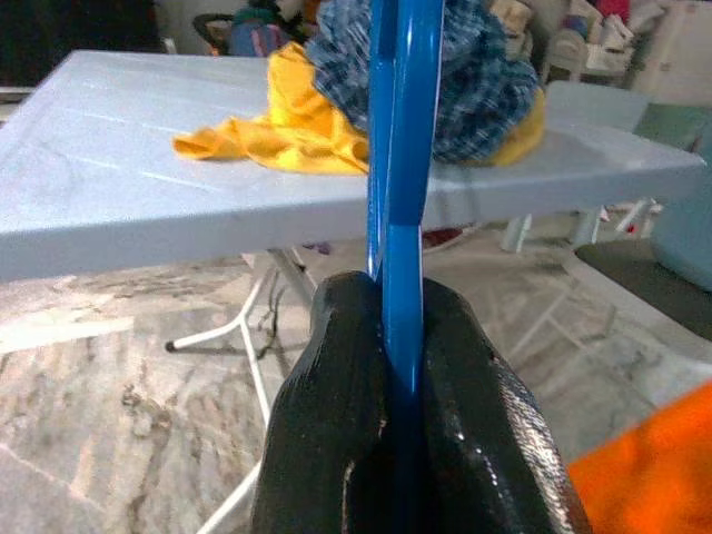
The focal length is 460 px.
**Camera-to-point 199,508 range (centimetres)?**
Approx. 85.5 cm

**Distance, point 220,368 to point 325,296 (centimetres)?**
Approx. 113.7 cm

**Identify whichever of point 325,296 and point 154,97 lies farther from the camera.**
Point 154,97

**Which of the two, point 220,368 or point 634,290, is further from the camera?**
Point 220,368

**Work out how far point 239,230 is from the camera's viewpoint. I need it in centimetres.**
Approx. 34.9 cm

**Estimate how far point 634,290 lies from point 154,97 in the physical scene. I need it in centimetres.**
Approx. 90.0 cm

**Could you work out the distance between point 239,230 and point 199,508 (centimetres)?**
Approx. 73.4 cm

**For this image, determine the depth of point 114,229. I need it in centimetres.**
Approx. 31.2 cm

